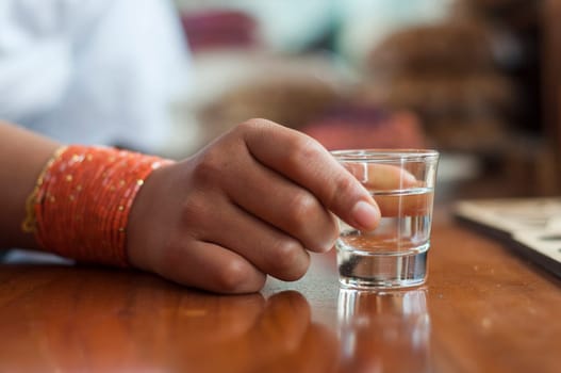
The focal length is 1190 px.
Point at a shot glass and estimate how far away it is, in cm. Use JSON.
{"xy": [396, 222], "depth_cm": 50.7}
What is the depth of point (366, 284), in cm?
51.4
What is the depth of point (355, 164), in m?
0.506
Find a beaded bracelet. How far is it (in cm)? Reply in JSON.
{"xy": [87, 201], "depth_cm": 56.3}
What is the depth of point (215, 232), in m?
0.513
